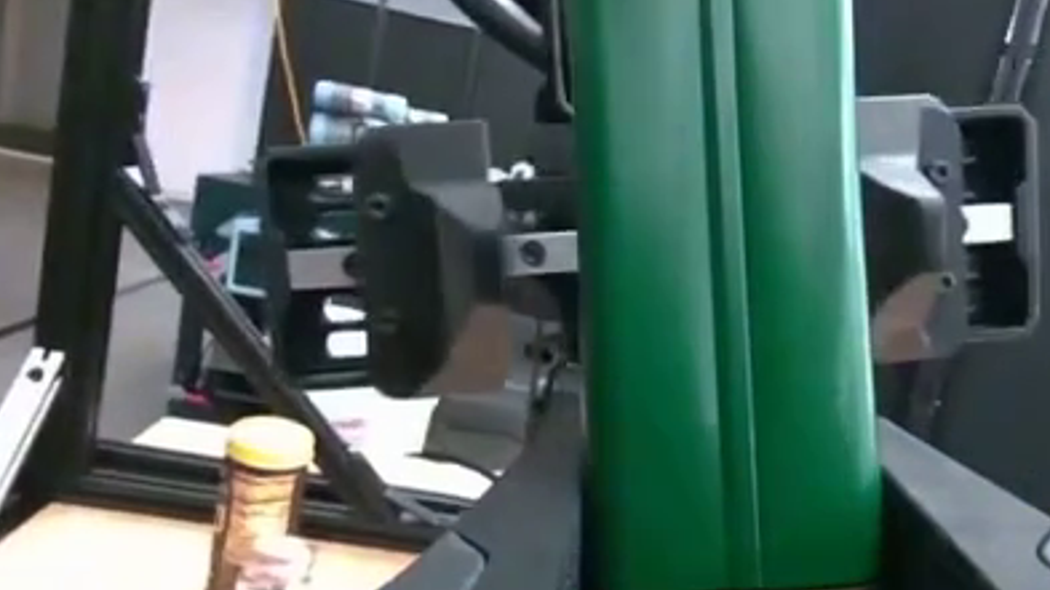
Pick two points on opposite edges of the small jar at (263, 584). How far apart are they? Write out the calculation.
Real span ≈ 3.9 cm
Opposite edges: (236, 584), (308, 584)
Apparent span = 308 - 236 = 72 px
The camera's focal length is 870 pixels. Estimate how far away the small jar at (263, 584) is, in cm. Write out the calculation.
Distance from the camera = focal length · real span / apparent span = 870 · 3.9 / 72 = 47.1 cm
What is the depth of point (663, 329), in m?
0.085
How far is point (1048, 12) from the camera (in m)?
1.252
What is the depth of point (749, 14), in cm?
8.6
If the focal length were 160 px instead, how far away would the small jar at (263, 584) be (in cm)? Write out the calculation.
Distance from the camera = focal length · real span / apparent span = 160 · 3.9 / 72 = 8.7 cm
